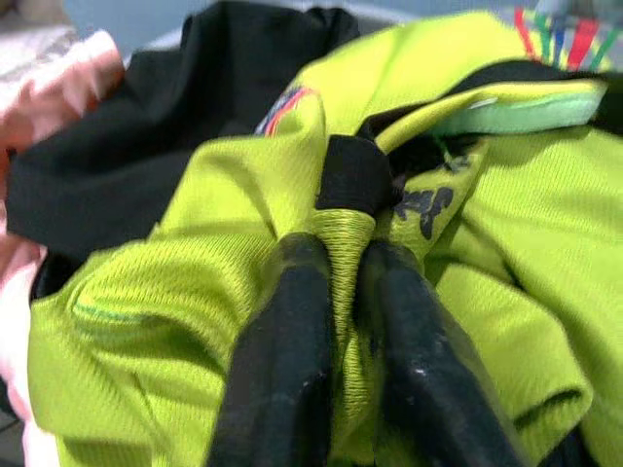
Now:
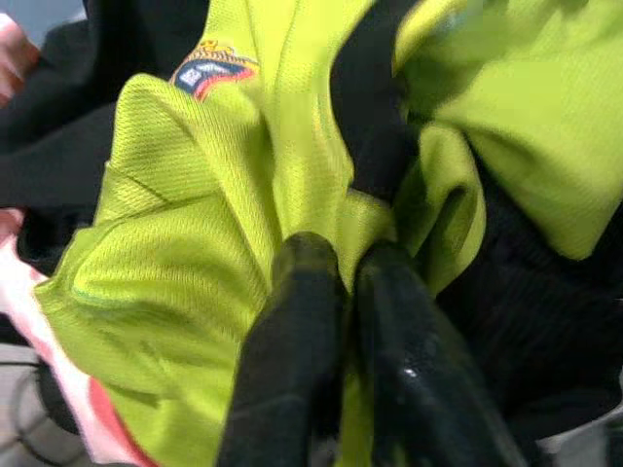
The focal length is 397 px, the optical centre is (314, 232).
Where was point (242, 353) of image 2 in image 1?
on the gripper
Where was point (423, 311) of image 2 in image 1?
on the gripper
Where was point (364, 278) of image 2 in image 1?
on the gripper
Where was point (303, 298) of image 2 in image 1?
on the gripper
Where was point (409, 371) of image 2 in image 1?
on the gripper
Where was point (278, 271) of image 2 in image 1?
on the gripper
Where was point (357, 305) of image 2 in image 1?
on the gripper
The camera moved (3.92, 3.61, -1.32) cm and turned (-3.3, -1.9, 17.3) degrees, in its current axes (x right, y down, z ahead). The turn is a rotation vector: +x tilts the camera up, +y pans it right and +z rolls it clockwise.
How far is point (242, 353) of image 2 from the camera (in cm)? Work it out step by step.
In image 1: it moves with the camera, so can't triangulate
Depth ≈ 6.1 cm
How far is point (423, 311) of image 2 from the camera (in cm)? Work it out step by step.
In image 1: it moves with the camera, so can't triangulate
Depth ≈ 6.3 cm
